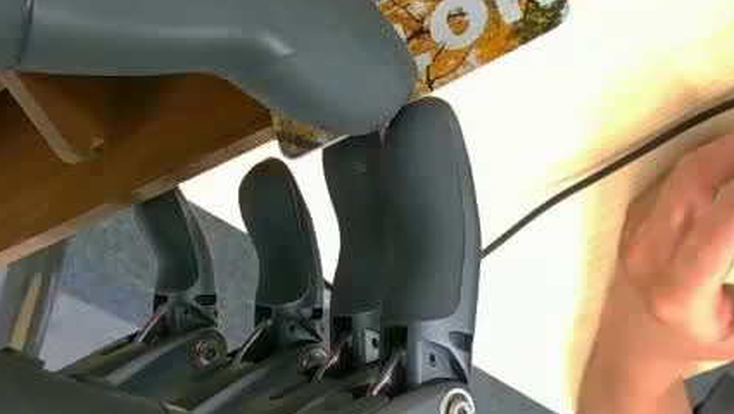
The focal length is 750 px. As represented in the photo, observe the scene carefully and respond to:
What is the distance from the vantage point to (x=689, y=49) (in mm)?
301

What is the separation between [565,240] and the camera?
1.264 feet

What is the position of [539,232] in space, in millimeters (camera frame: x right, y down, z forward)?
(89, 13, 378)

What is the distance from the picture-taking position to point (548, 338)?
1.489 ft

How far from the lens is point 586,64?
11.93 inches

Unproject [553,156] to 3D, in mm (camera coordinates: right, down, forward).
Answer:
(85, -23, 339)

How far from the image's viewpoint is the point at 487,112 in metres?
0.32

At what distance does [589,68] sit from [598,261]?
135mm

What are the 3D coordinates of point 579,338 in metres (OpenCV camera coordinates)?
(0.133, 0.083, 0.457)

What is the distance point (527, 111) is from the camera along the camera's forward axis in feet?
1.05

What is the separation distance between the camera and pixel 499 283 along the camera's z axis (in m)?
0.41

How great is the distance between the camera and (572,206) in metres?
0.37

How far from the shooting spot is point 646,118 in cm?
32.6
